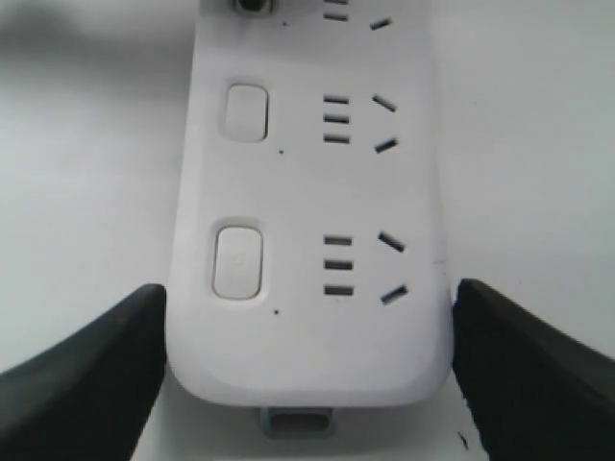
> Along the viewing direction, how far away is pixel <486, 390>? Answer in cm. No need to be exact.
Approximately 10 cm.
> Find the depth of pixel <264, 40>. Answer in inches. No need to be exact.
It's about 5 in away.
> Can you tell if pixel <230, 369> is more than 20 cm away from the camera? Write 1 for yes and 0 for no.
0
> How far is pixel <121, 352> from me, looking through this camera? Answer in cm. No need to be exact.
It's 9 cm away.
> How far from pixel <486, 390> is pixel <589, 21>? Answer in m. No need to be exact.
Somewhere around 0.17 m.
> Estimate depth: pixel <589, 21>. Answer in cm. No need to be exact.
Looks like 20 cm.
